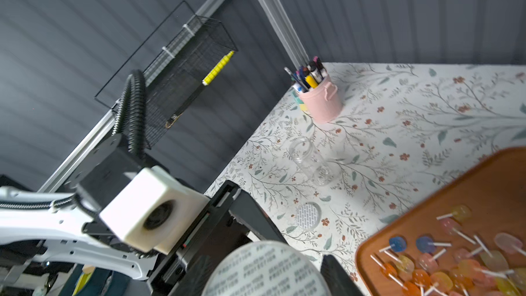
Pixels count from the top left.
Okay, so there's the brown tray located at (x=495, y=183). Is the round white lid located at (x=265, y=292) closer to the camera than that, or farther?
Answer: closer
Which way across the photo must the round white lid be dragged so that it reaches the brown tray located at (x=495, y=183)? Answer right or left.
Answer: right
